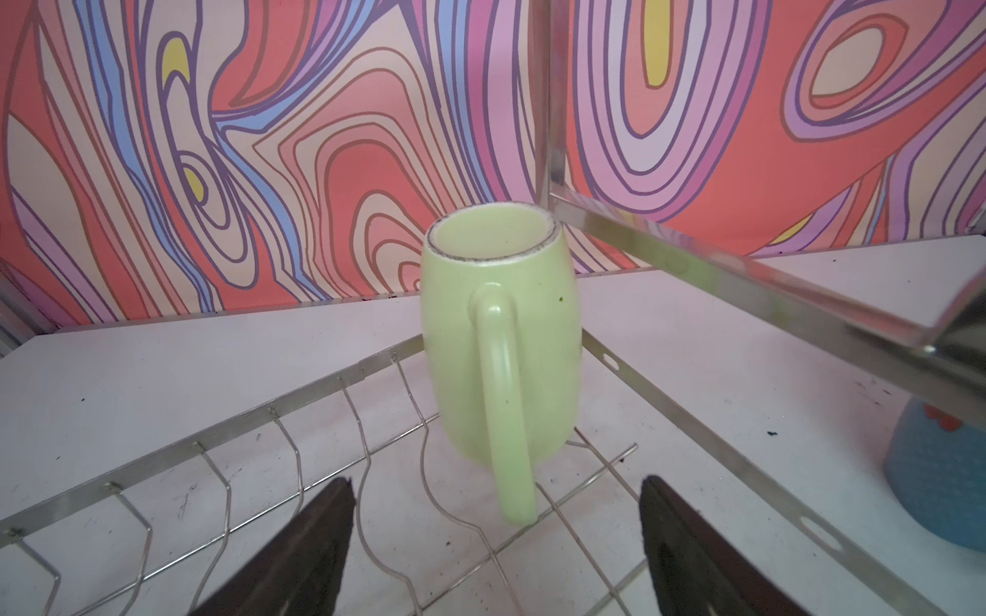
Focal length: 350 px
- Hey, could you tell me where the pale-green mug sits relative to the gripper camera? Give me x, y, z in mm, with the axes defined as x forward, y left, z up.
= 123, 0, -15
